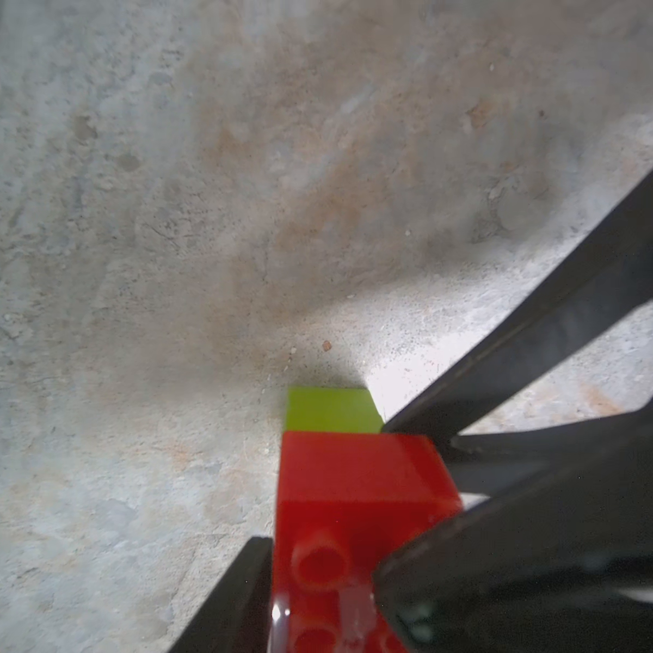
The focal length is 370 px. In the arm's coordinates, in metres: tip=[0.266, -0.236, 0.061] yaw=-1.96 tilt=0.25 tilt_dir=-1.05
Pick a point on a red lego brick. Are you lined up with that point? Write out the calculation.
Red lego brick: at (367, 488)
Going straight down, the gripper lands at: (325, 448)
Gap right in the picture ~ 0.001 m
Gap up in the picture ~ 0.033 m, after correcting for the viewing angle (in raw pixels, the point is below the landing spot)
Picture right, in the arm's axes = (cos(yaw), sin(yaw)) = (cos(-1.96), sin(-1.96)) = (-0.379, -0.925)
Picture up, in the arm's axes = (-sin(yaw), cos(yaw)) = (0.925, -0.379)
Move = gap right * picture right + gap up * picture up = 0.001 * (-0.379, -0.925) + 0.033 * (0.925, -0.379) = (0.030, -0.013) m
Goal = tip + move = (0.266, -0.236) + (0.030, -0.013) = (0.296, -0.249) m
Distance to move = sqrt(0.030**2 + (-0.013)**2) = 0.033 m
Lined up (within 0.02 m)? 0.033 >= 0.02, so no
